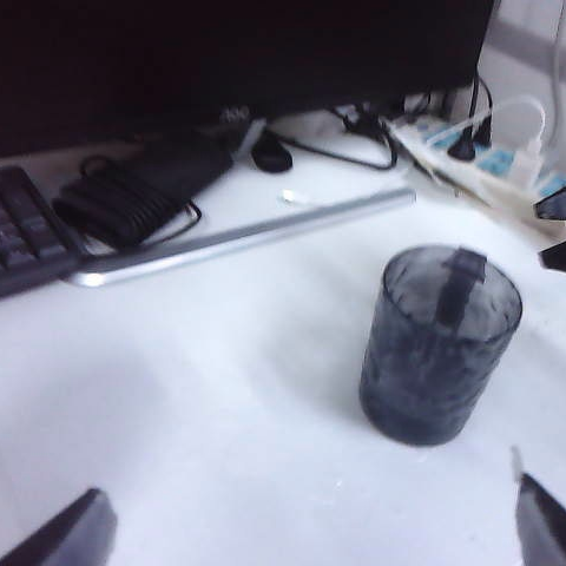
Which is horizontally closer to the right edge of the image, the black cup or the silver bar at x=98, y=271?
the black cup

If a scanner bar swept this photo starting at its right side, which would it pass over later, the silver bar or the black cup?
the silver bar

